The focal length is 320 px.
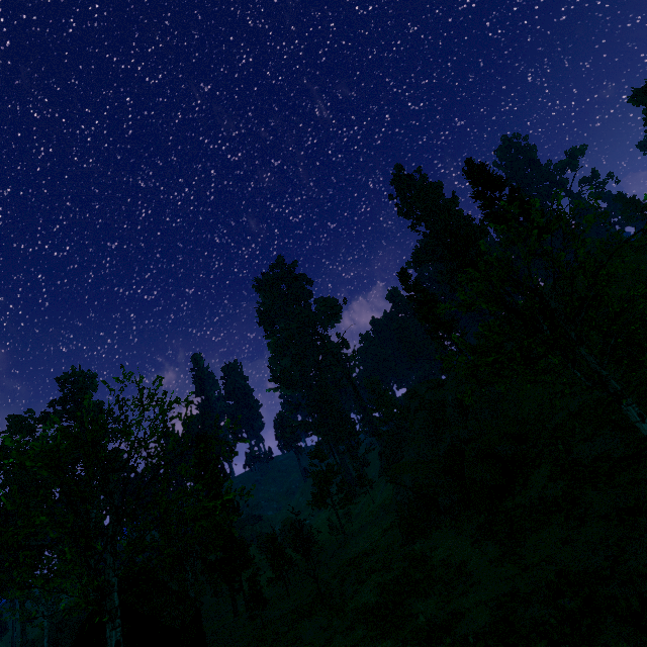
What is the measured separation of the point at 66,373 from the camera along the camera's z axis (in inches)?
3098

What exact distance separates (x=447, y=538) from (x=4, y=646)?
395 ft

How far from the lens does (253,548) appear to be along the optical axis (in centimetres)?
7306

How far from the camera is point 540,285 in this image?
982 cm

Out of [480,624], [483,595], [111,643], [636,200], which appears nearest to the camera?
[480,624]

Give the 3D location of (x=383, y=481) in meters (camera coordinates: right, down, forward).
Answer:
(11.74, 30.87, 63.12)

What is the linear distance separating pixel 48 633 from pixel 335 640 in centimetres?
6857

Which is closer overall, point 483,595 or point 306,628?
point 483,595

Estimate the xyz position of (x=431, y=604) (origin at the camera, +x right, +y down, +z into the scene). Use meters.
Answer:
(4.76, 12.41, 14.31)

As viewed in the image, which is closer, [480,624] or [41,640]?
[480,624]

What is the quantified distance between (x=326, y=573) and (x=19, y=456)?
1307 inches

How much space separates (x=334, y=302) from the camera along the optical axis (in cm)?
7662

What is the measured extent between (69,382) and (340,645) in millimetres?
88035

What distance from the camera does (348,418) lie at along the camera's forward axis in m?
69.9

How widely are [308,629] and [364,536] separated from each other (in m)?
15.6

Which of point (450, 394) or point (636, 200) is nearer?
point (450, 394)

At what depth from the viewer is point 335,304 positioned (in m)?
75.4

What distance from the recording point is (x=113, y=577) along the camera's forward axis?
15.2 meters

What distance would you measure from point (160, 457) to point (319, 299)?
59258 mm

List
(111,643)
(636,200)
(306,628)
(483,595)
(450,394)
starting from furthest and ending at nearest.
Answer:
(636,200) > (450,394) > (306,628) > (111,643) > (483,595)

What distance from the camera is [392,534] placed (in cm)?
3016

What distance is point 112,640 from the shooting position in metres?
14.1

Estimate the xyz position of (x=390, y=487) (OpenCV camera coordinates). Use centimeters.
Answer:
(1030, 2517, 4956)
